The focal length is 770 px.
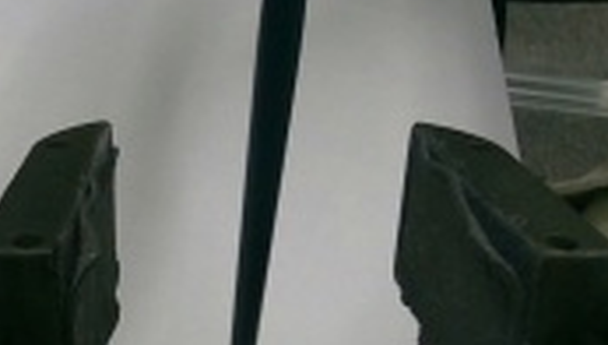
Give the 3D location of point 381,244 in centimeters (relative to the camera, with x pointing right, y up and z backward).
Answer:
(2.6, -2.5, -26.9)

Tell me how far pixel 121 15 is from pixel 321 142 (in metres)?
0.122

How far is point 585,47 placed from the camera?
1517 mm

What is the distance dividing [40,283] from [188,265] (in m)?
0.180

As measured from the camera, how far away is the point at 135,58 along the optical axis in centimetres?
33.2

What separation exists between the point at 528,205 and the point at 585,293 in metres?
0.012

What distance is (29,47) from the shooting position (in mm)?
332

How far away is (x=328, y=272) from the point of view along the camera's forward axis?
0.843 ft

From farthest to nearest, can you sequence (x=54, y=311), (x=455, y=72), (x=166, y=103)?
(x=455, y=72) > (x=166, y=103) > (x=54, y=311)

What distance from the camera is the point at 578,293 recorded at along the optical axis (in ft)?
0.267

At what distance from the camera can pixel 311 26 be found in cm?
35.9

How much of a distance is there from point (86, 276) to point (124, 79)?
0.809ft

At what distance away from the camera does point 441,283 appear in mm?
100

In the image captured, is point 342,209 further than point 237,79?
No

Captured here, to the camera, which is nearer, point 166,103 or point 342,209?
point 342,209

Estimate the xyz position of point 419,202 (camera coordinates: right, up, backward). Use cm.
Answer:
(1.5, -0.4, -10.6)

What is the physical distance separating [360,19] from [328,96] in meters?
0.060

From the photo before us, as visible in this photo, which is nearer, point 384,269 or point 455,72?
point 384,269

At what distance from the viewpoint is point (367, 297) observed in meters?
0.251

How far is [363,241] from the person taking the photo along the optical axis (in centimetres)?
26.9

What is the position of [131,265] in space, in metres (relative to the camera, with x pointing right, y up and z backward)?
(-0.058, -0.031, -0.251)

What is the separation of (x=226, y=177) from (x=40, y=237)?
0.682ft

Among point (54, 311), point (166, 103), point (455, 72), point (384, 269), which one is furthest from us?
point (455, 72)
